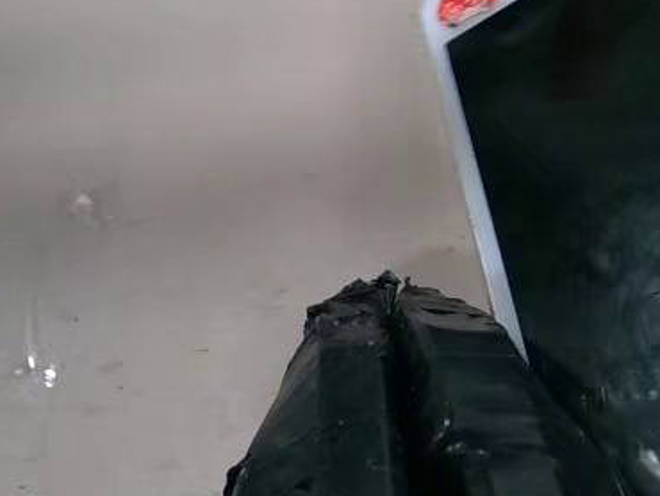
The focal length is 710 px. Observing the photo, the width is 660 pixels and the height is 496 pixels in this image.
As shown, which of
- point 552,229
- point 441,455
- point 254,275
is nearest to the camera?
point 441,455

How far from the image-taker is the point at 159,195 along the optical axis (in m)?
0.126

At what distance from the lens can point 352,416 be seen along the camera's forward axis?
0.062m

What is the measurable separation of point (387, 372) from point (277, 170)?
0.059 m

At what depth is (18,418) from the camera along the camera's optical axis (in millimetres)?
112

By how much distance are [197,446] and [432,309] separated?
1.68 inches

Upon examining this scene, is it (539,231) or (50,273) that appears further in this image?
(50,273)

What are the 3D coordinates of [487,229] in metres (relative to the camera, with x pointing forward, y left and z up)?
(0.096, -0.021, 0.003)

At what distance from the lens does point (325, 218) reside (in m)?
0.116

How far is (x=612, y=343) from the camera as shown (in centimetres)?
8.6

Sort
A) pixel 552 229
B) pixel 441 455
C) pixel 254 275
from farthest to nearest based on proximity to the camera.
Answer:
pixel 254 275 > pixel 552 229 > pixel 441 455

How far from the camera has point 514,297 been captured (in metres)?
0.094

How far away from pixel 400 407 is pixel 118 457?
0.186ft

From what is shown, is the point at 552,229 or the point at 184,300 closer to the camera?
the point at 552,229

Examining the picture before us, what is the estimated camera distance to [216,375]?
108 millimetres

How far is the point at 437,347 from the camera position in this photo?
0.242 feet

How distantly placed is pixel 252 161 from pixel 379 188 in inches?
0.93

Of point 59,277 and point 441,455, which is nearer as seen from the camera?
point 441,455

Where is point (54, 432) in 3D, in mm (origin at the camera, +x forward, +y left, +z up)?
(109, 44, -29)

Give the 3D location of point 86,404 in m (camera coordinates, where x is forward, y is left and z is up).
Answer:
(0.111, 0.039, -0.025)

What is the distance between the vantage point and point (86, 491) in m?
0.104

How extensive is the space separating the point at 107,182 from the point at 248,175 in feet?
0.091
